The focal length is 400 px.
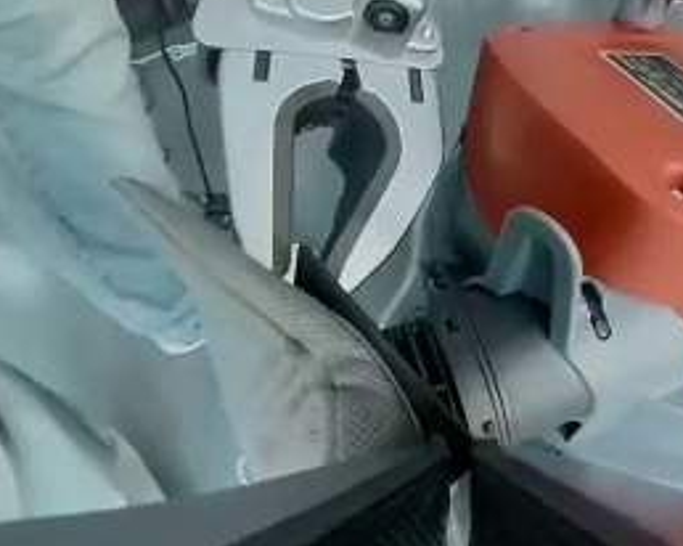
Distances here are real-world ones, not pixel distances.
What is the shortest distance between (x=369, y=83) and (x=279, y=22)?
0.147 ft

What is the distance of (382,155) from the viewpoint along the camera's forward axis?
0.570 feet

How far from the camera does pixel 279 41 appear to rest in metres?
0.151

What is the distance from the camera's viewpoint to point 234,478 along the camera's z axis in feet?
1.682

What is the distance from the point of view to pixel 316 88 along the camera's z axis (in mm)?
162

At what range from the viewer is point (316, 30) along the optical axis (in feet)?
0.495

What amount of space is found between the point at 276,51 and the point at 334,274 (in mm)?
94

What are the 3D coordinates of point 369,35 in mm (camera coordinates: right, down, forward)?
(7, -97, 151)

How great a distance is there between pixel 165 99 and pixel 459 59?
99.1cm

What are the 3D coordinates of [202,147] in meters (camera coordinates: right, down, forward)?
(-0.384, -0.331, 1.078)

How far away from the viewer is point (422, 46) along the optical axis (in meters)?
0.157

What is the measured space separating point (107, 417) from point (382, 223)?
0.645 meters

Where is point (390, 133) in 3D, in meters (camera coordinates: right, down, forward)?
(0.020, -0.061, 0.170)

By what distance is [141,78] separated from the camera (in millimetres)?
1515

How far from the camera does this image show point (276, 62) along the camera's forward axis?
156 mm

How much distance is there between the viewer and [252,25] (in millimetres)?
148

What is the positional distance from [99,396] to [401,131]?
0.691 m

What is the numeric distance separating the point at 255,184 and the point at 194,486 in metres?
0.507
